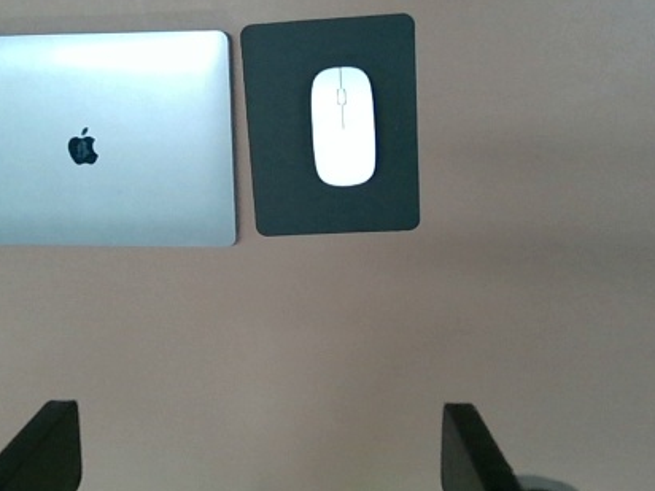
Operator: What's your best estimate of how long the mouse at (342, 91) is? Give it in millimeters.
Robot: 113 mm
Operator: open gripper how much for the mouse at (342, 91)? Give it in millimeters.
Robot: 58 mm
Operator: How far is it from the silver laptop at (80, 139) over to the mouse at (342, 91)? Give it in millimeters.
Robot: 264 mm
